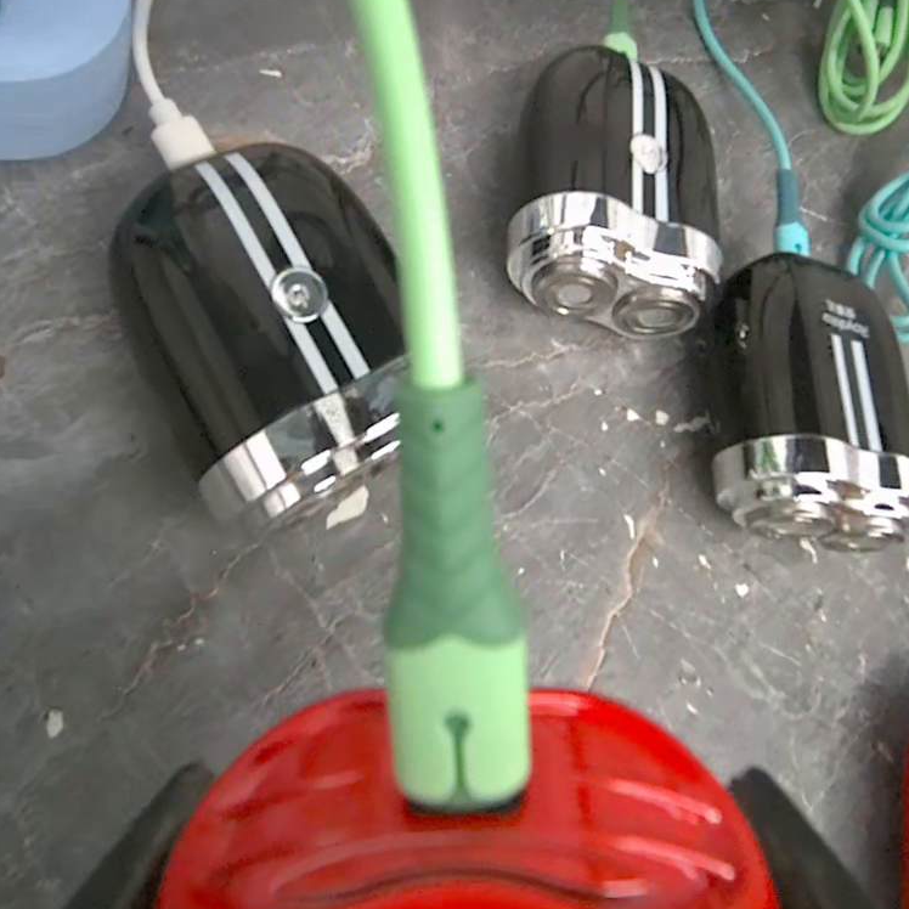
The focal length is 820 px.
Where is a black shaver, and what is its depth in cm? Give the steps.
Position in the image: (250, 257)
Edge pixels: (199, 160), (350, 488)
Span in pixels = √((350 − 199)² + (488 − 160)²) = 361 px
True span ≈ 6.7 cm
Distance = focal length × true span / span in pixels = 820 × 6.7 / 361 = 15.2 cm
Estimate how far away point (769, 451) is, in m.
0.193
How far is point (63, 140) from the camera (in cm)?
17.0
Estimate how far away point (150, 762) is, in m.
0.146
